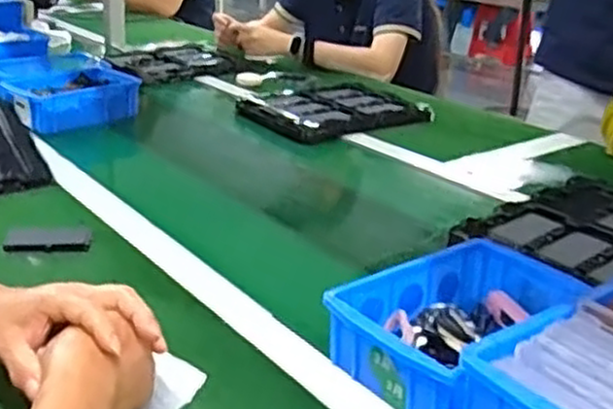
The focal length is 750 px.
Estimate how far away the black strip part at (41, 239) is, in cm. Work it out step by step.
Endpoints: (3, 240), (91, 239)
Actual span ≈ 9.2 cm
Span in the image = √((91 − 3)² + (240 − 239)²) = 88 px
Distance from the camera = focal length × actual span / span in the image = 750 × 9.2 / 88 = 78.4 cm
